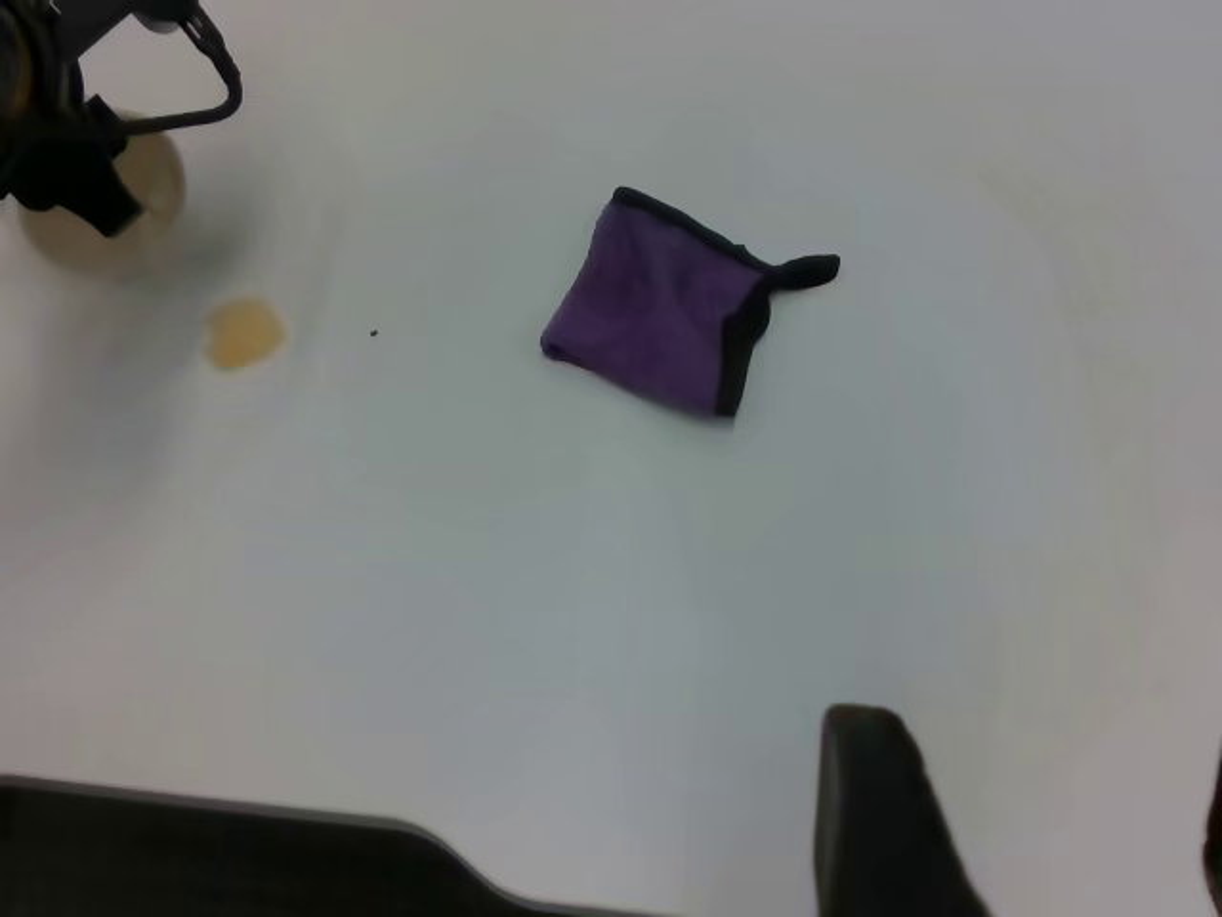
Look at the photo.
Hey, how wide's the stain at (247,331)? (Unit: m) 0.037 m.
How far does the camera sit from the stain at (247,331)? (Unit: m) 0.597 m.
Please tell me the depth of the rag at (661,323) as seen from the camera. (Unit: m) 0.594 m.
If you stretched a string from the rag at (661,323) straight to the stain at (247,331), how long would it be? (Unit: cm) 21.2 cm.
